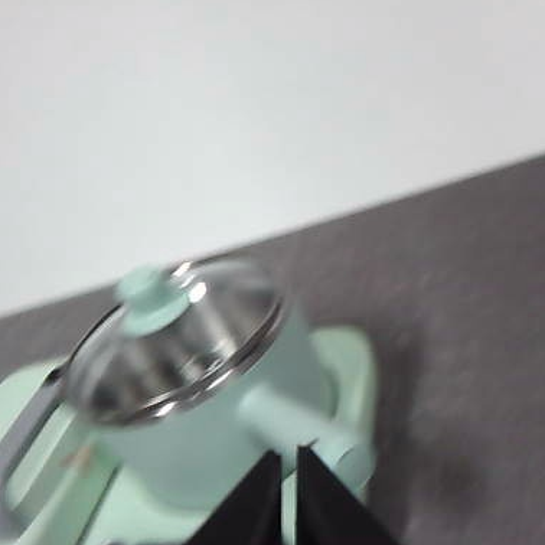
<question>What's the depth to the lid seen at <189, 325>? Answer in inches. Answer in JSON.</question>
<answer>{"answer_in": 16.1}</answer>
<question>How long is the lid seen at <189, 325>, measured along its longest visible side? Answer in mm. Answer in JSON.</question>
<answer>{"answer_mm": 144}</answer>
